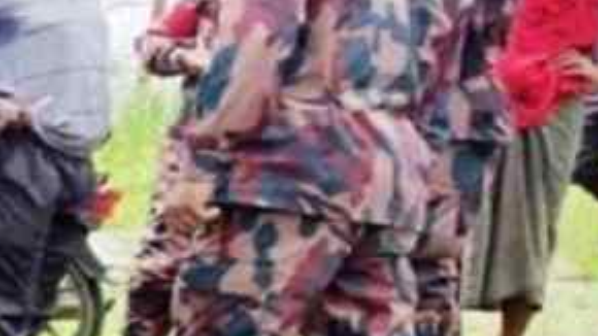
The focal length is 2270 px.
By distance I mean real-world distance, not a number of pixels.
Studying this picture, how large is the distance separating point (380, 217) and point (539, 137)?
1.62 m

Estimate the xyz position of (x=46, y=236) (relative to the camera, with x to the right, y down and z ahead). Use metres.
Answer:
(-0.54, 0.14, 4.81)

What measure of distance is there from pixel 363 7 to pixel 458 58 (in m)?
0.65

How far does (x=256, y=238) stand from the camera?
345 centimetres

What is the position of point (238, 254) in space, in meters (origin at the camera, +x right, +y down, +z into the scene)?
(-0.09, 0.13, 3.46)

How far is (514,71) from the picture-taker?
501 cm

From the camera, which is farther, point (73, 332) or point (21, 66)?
point (73, 332)

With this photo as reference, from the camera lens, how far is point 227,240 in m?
3.47

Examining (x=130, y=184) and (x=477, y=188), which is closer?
(x=477, y=188)

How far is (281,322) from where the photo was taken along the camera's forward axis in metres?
3.49

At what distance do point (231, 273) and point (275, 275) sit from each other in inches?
2.6

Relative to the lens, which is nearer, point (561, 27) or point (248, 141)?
point (248, 141)

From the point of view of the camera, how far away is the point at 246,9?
134 inches

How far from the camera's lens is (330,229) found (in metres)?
3.48

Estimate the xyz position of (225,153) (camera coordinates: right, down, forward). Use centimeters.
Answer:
(-11, -2, 349)

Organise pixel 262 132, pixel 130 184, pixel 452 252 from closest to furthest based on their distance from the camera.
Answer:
pixel 262 132
pixel 452 252
pixel 130 184

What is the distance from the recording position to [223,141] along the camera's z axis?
3.46 m

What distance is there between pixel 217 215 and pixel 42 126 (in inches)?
52.2

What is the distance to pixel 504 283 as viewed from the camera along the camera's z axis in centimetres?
512

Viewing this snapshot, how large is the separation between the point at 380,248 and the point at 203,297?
1.01 feet

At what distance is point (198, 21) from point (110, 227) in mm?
4712

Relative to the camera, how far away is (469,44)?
434 centimetres

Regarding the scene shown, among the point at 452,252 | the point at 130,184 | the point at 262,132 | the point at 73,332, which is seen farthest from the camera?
the point at 130,184
